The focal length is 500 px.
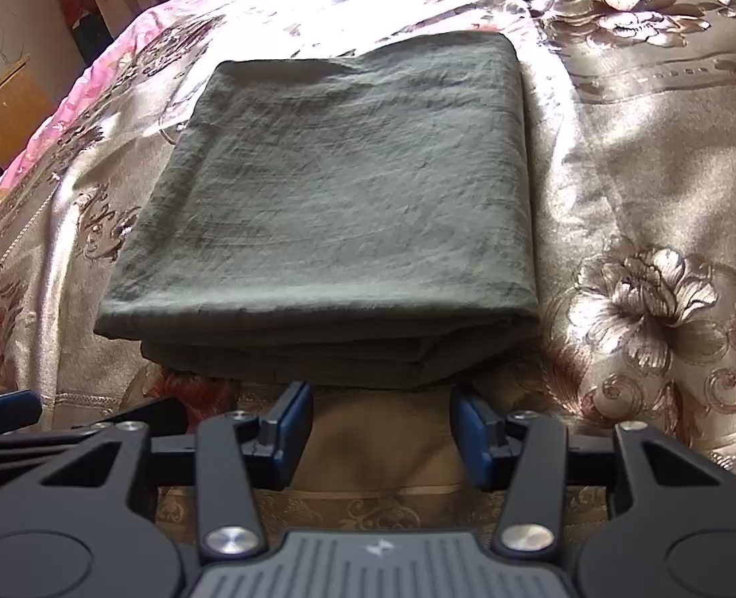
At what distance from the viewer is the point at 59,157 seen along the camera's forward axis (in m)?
0.53

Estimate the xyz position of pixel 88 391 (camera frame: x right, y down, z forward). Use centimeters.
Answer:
(-15.7, 5.3, 24.7)

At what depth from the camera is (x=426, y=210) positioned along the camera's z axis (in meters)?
0.19

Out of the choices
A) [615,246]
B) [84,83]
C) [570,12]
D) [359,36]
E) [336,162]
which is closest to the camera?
[615,246]

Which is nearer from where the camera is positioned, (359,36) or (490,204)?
(490,204)

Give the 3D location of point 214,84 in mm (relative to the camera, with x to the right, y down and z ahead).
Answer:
(-98, -135, 288)

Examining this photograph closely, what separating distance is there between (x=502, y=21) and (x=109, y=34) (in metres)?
2.33

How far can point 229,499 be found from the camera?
0.221 ft

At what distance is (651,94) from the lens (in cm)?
21.5

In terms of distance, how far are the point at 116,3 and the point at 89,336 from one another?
7.475 feet

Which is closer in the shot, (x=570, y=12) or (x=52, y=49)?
(x=570, y=12)

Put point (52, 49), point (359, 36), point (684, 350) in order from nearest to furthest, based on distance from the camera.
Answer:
point (684, 350), point (359, 36), point (52, 49)

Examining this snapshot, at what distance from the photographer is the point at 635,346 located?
0.14 m

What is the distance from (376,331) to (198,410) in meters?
0.11

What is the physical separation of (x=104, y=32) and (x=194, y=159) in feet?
7.72

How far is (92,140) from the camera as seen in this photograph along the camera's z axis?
0.52m

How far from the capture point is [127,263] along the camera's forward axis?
226 mm

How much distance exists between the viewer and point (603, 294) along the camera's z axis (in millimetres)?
158

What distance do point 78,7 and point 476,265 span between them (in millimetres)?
2606

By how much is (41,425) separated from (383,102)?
10.79 inches

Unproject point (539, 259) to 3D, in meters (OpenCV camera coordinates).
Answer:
(0.063, -0.014, 0.178)

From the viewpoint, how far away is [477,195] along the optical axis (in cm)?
18.2

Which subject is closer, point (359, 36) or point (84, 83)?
point (359, 36)
